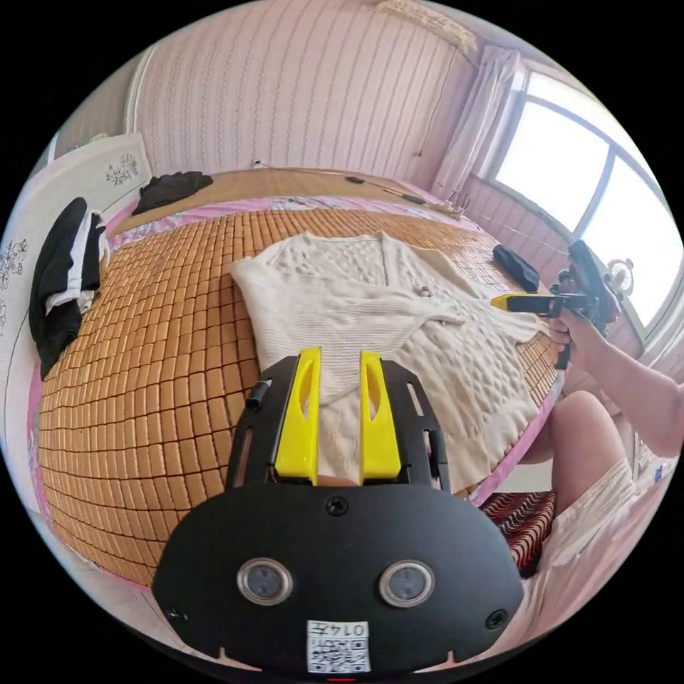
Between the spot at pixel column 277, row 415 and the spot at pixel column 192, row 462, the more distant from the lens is the spot at pixel column 192, row 462.
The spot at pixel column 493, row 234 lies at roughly 1501 mm from the camera.
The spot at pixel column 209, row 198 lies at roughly 669 mm from the camera.
